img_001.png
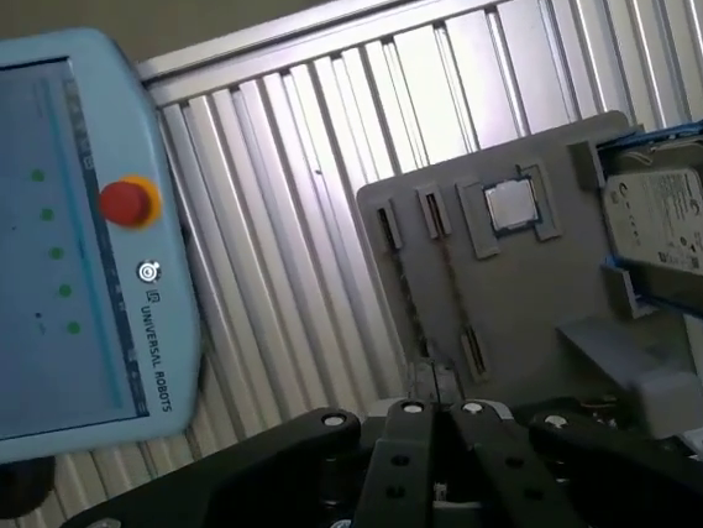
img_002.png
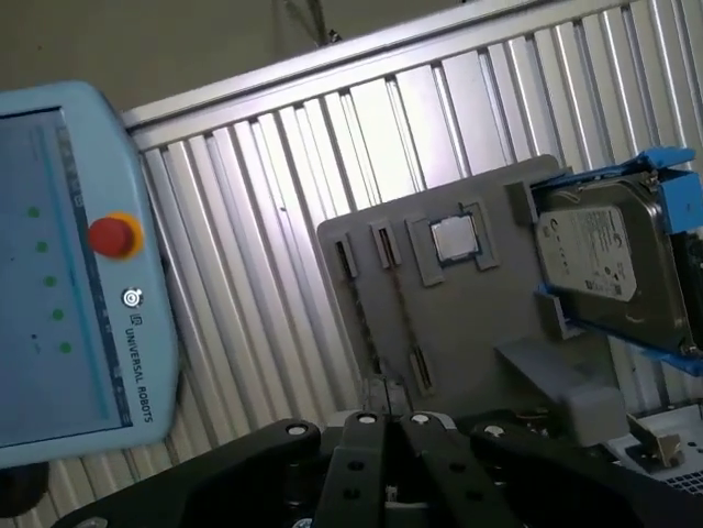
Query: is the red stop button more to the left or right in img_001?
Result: left
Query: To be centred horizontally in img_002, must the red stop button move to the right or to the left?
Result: right
